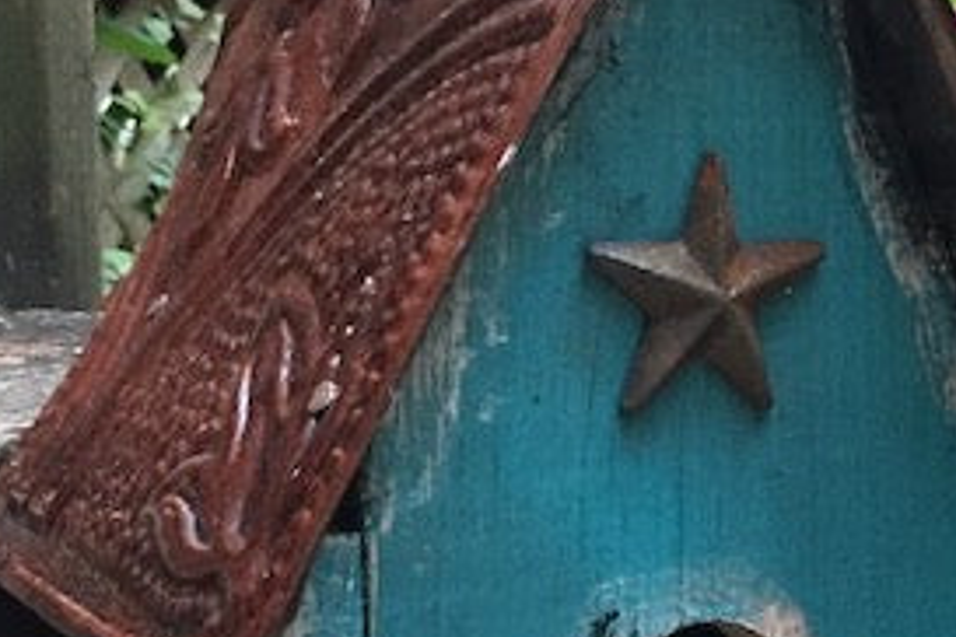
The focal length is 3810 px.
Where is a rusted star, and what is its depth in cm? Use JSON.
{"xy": [702, 295], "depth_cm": 64.8}
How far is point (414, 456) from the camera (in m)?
0.63
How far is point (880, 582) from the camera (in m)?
0.69
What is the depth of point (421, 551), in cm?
63.6
